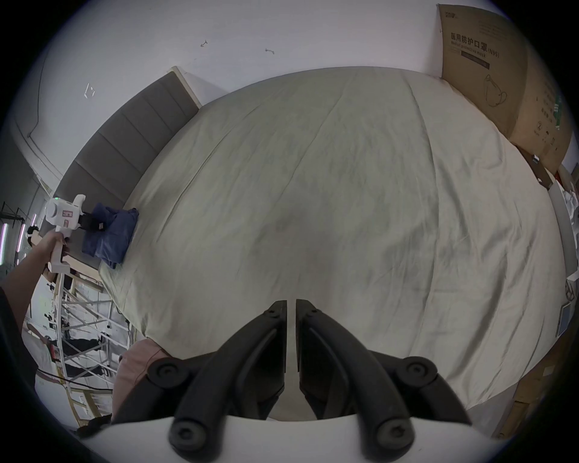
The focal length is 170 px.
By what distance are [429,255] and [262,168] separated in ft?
0.963

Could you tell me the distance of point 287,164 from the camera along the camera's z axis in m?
0.284

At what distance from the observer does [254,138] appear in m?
0.361

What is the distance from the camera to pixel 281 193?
257 mm

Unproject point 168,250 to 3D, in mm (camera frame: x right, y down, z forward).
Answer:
(-236, 37, 280)

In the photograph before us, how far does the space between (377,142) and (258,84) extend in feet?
2.699

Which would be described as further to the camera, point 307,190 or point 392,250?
point 307,190

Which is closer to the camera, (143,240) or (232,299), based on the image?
(232,299)

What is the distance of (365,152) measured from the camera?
9.85 inches

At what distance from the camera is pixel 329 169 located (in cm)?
25.2

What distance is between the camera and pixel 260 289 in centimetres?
19.8

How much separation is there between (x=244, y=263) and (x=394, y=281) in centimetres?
18.4

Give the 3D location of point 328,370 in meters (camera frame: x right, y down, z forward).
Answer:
(0.017, 0.060, 0.057)

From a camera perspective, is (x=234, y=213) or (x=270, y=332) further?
(x=234, y=213)

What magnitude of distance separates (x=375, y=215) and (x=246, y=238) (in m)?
0.176

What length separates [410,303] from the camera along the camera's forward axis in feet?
0.472

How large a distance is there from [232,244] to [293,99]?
480 millimetres

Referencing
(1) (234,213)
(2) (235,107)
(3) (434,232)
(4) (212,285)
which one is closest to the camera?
(3) (434,232)

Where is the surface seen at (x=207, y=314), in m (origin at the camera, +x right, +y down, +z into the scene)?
(-0.113, 0.114, 0.201)

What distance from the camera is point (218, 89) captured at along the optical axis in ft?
2.553

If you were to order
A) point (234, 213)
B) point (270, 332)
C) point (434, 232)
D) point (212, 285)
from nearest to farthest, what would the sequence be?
point (270, 332)
point (434, 232)
point (212, 285)
point (234, 213)

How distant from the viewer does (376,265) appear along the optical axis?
6.82 inches

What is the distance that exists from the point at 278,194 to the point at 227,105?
0.688 metres
